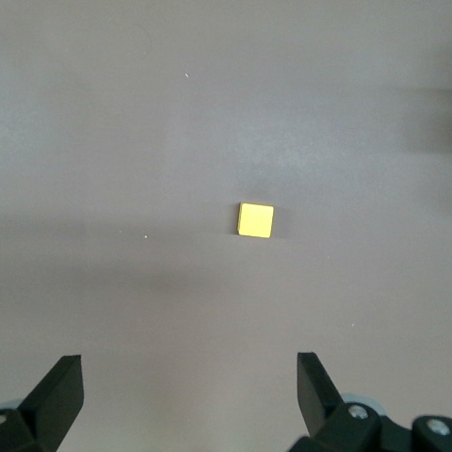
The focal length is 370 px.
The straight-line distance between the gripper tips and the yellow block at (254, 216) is 0.418 m.
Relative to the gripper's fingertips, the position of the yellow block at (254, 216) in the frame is higher.
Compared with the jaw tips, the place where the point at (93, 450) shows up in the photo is lower.
